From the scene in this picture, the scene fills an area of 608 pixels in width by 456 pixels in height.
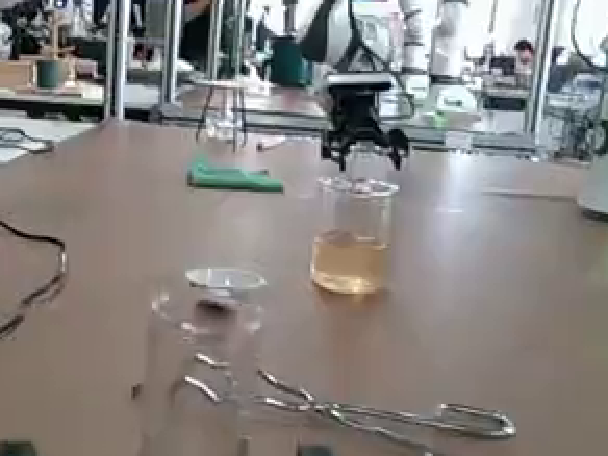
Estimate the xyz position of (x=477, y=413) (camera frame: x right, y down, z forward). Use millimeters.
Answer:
(109, 118, 532)

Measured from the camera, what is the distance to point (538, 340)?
693mm

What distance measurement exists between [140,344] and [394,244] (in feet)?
1.487

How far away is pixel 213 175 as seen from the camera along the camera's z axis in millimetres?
1271

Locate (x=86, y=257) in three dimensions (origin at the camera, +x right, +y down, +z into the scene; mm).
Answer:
(-217, 29, 787)

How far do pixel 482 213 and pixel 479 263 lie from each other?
0.301 meters

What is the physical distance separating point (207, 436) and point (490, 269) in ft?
2.508

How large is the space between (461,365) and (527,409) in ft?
0.237

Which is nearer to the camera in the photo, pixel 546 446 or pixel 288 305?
pixel 546 446

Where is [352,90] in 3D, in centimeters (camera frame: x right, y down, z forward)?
(6.7, -19.5, 115.7)

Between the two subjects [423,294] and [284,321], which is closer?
[284,321]

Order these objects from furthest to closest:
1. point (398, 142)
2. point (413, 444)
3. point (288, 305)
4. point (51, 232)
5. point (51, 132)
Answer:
point (51, 132)
point (398, 142)
point (51, 232)
point (288, 305)
point (413, 444)

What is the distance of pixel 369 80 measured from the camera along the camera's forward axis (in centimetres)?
117.4

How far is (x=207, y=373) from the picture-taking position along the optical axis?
17.9 cm

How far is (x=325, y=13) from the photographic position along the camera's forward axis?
4.113 ft

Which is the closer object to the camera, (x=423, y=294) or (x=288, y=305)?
(x=288, y=305)

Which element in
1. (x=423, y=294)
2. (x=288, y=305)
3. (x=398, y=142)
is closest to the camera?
(x=288, y=305)

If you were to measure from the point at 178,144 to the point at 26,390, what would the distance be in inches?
48.18

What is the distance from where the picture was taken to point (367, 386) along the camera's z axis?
559mm

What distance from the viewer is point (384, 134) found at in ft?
3.988

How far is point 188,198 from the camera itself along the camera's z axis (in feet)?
3.675

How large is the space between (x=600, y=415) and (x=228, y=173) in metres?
0.837

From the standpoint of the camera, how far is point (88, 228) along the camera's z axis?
902mm
